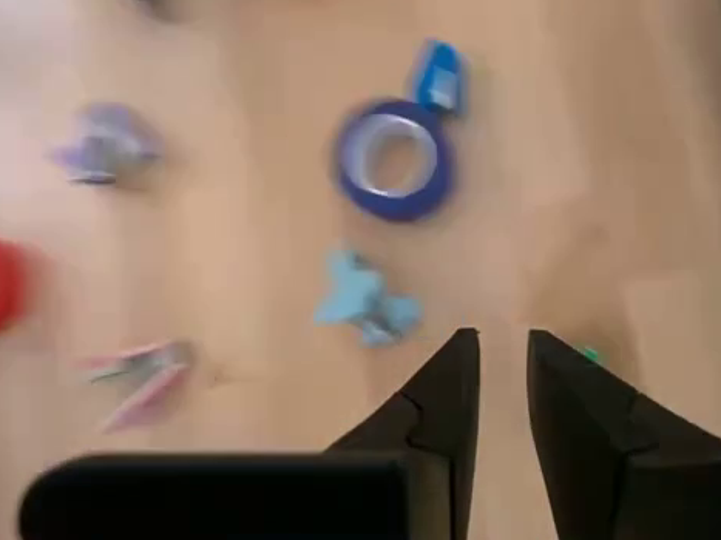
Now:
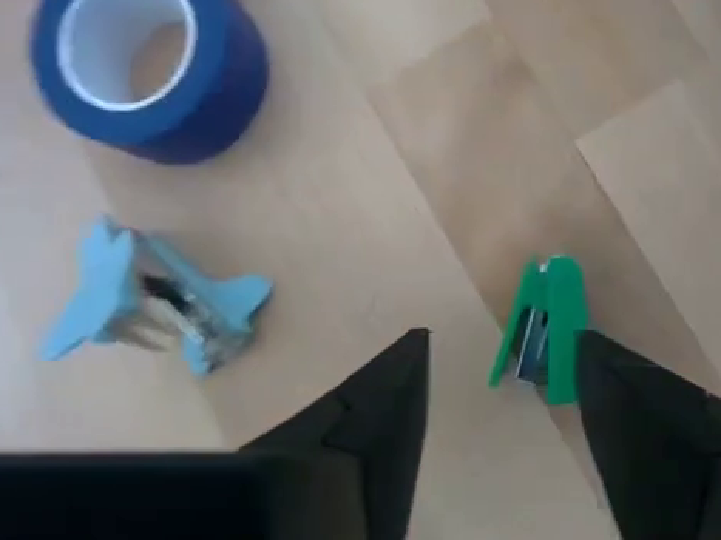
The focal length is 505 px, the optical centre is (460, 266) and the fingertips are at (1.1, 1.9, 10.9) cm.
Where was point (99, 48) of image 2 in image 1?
[365, 153]
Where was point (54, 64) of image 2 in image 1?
[340, 158]
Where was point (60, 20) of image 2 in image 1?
[352, 138]
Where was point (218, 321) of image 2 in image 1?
[388, 321]
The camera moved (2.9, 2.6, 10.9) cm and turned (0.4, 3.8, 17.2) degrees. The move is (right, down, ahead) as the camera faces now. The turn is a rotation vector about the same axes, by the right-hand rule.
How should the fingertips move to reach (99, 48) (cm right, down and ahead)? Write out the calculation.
Same point in image 1: (365, 153)
Lens distortion: small
Without the rotation = (365, 153) rotated by (-0.4, -3.8, -17.2) degrees = (301, 193)
Shift in x = 301 − 99 = 202 px
Pixels from centre = 301 − 460 = -159 px
Depth = (focal length × move right − pixels from centre × move ahead) / shift = (505 × 2.9 − (-159) × 10.9) / 202 = (1464.5 − (-1733.1)) / 202 = 3197.6 / 202 = 15.8 cm
Right of the camera ≈ -11.5 cm
Down from the camera ≈ -6.9 cm
From the fingertips = (right, down, depth) − fingertips = (-11.5, -6.9, 15.8) − (1.1, 1.9, 10.9) = (-12.6, -8.8, 4.9) cm
Between the fingers? no
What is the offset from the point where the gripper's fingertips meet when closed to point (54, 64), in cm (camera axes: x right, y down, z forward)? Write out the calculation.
Same point in image 1: (340, 158)
Lens distortion: small
Without the rotation = (340, 158) rotated by (-0.4, -3.8, -17.2) degrees = (278, 206)
Shift in x = 278 − 54 = 224 px
Pixels from centre = 278 − 460 = -182 px
Depth = (focal length × move right − pixels from centre × move ahead) / shift = (505 × 2.9 − (-182) × 10.9) / 224 = (1464.5 − (-1983.8)) / 224 = 3448.3 / 224 = 15.4 cm
Right of the camera = (x − centre x) × depth / focal length = (54 − 460) × 15.4 / 505 = -12.4 cm
Down from the camera = (y − centre y) × depth / focal length = (64 − 266) × 15.4 / 505 = -6.2 cm
From the fingertips = (right, down, depth) − fingertips = (-12.4, -6.2, 15.4) − (1.1, 1.9, 10.9) = (-13.5, -8.1, 4.5) cm
Between the fingers? no
